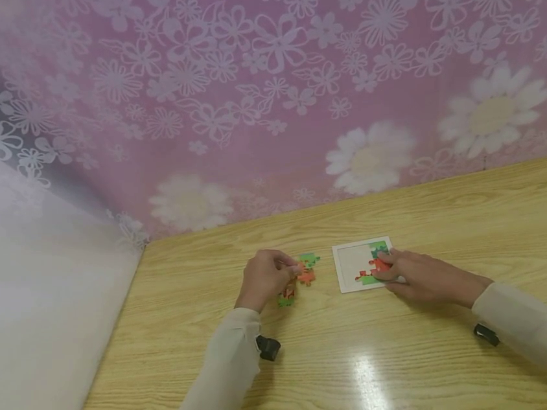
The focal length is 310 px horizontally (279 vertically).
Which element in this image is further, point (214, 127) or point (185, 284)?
point (185, 284)

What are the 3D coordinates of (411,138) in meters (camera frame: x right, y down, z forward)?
(0.261, -0.140, 0.568)

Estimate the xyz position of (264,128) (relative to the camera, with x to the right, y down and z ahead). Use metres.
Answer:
(-0.014, -0.149, 0.544)

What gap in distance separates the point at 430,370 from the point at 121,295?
1.916 ft

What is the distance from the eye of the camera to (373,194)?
2.200 ft

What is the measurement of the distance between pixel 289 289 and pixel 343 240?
0.494 feet

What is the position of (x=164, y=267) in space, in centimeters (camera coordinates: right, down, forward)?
(-24.1, 15.4, 70.9)

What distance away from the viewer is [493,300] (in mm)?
342

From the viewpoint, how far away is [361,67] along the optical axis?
1.533 feet

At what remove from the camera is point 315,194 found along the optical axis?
2.219 ft

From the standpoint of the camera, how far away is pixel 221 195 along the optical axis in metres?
0.677

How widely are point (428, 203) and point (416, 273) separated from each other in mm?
240

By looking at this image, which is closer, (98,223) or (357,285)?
(357,285)

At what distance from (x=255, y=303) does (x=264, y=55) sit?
403 mm

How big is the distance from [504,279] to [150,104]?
629 mm

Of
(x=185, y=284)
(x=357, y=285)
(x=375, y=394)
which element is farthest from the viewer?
(x=185, y=284)

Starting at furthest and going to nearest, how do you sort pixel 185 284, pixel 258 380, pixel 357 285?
1. pixel 185 284
2. pixel 357 285
3. pixel 258 380

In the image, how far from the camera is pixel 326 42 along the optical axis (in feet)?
1.433

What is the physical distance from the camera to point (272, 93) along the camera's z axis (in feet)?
1.617

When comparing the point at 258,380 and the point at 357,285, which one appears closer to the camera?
the point at 258,380

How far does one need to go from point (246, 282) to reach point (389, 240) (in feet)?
0.907

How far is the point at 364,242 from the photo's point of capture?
1.920 ft

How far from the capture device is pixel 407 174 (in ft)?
2.068
